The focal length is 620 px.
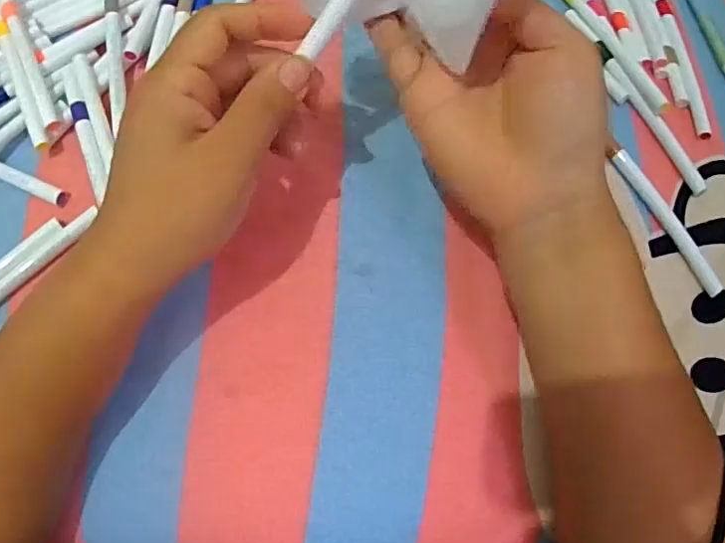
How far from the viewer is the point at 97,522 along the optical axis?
0.903 feet

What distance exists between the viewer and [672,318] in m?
0.298

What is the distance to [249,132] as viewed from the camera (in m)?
0.227

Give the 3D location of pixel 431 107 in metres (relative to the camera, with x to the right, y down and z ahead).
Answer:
(0.031, -0.069, 0.253)

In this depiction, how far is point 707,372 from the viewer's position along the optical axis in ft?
0.951

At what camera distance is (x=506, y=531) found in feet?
0.904

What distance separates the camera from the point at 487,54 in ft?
0.808

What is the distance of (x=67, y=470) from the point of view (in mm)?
253

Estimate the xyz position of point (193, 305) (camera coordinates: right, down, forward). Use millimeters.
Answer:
(-83, 16, 295)

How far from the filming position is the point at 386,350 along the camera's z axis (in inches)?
11.32

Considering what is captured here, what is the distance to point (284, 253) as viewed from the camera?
300mm

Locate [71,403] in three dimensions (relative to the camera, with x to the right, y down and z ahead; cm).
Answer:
(-12.0, 5.5, 23.1)
